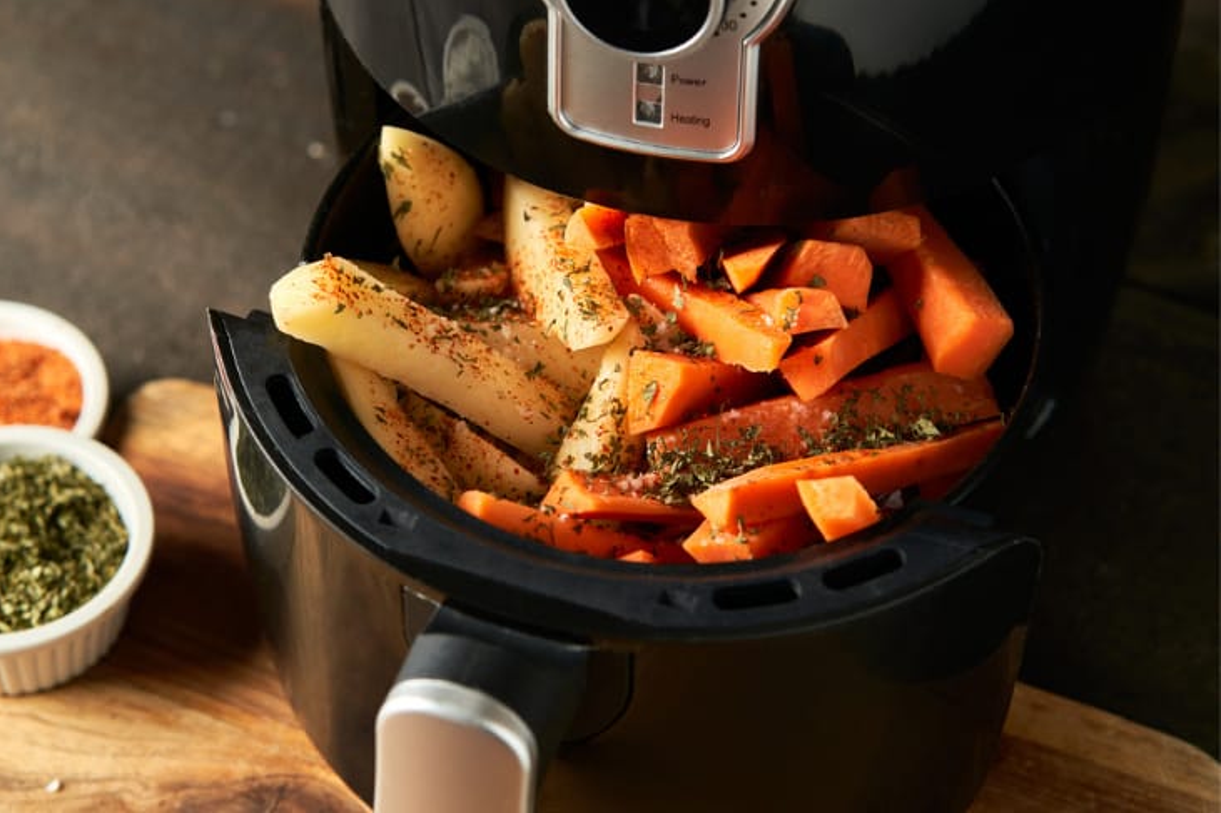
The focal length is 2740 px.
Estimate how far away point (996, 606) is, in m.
0.622
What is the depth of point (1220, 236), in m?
0.888
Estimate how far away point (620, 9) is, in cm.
60.7
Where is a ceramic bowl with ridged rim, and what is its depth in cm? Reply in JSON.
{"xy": [34, 643], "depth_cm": 71.3}
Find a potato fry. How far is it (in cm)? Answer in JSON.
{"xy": [418, 353], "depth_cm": 66.3}
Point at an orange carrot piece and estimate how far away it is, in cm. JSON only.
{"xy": [830, 418], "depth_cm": 66.4}
